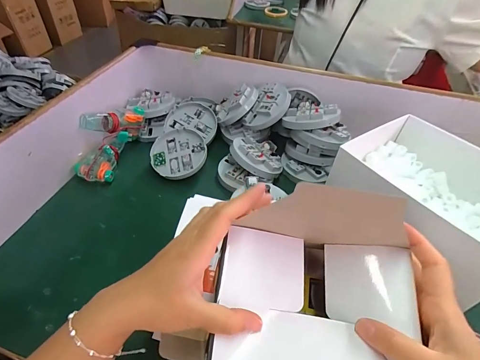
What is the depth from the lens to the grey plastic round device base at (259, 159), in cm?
56.2
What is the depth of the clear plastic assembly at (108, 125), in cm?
57.3
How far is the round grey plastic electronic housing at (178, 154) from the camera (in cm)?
57.3
